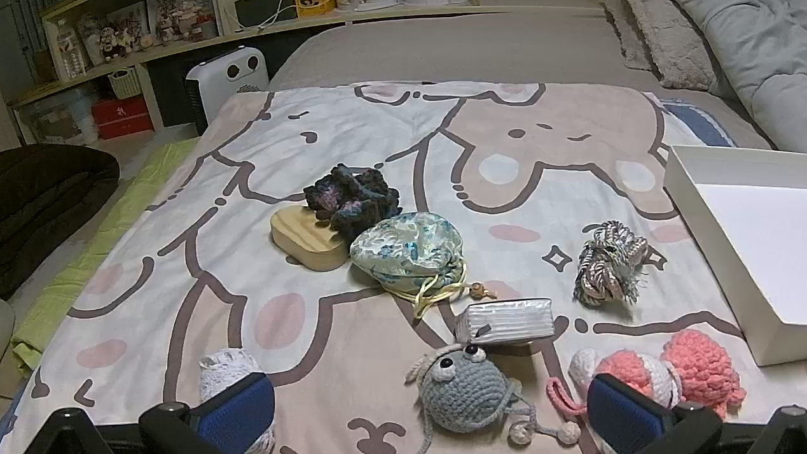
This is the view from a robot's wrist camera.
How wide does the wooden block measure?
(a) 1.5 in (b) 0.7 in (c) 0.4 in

a

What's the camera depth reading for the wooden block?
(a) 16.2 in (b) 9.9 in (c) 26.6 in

a

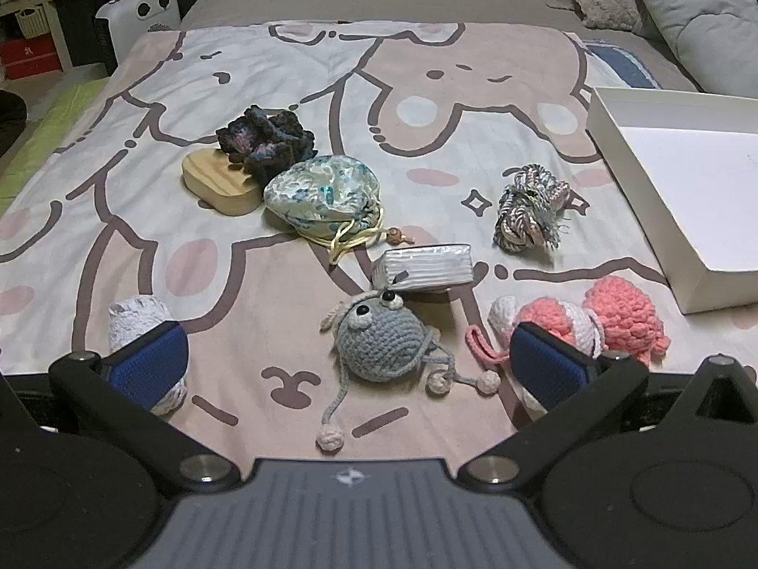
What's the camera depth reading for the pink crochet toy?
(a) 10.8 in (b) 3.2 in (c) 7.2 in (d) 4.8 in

a

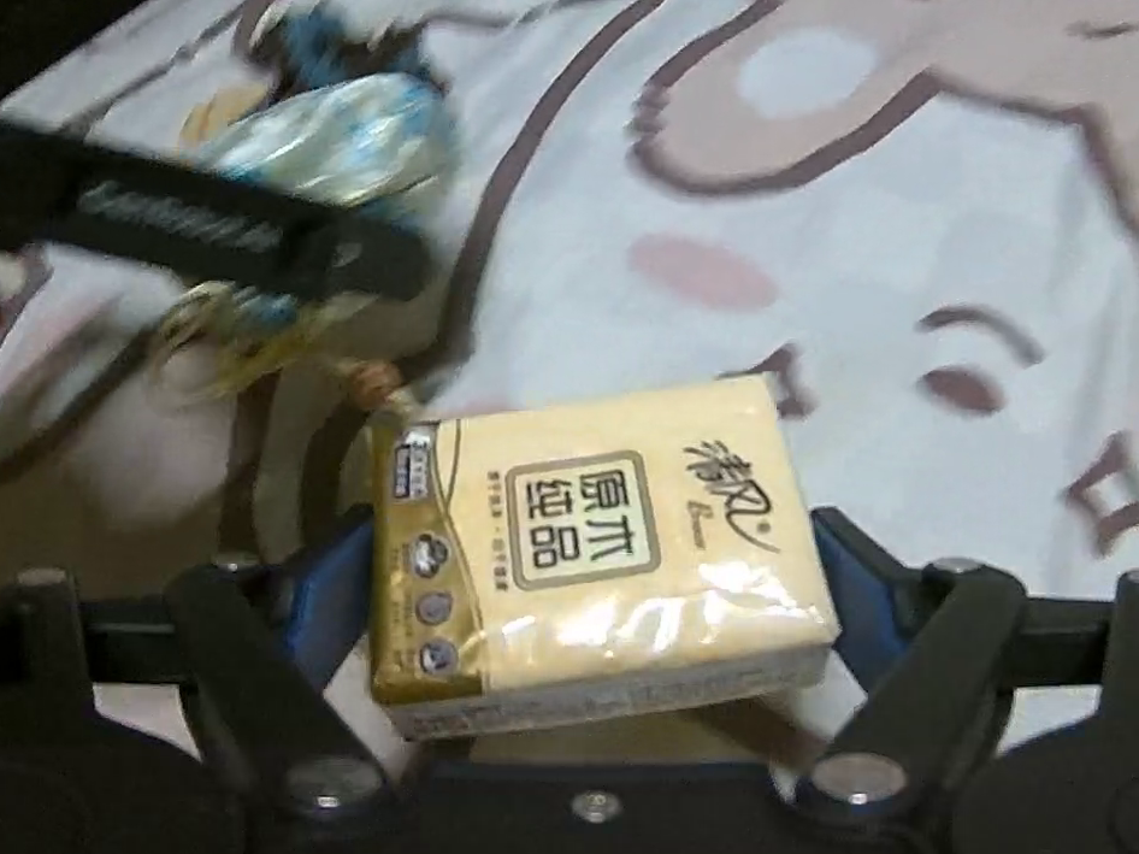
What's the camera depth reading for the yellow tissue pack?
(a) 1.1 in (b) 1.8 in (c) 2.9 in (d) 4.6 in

d

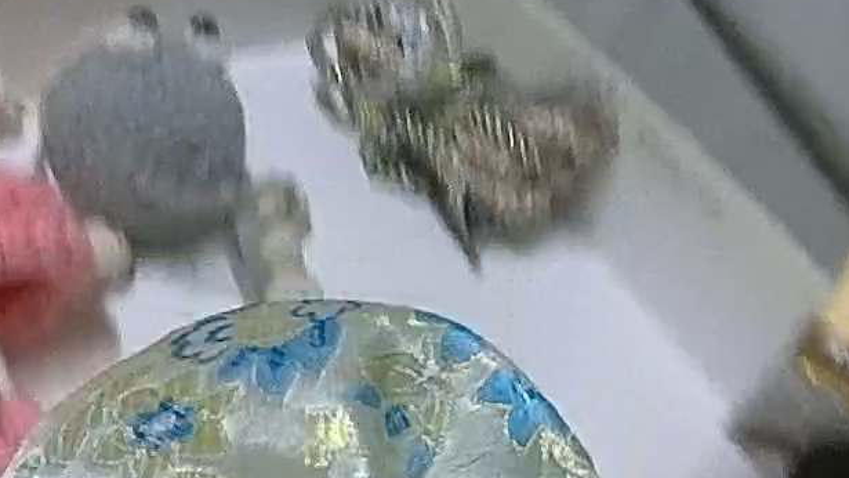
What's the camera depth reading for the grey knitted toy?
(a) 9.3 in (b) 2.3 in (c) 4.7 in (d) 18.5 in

a

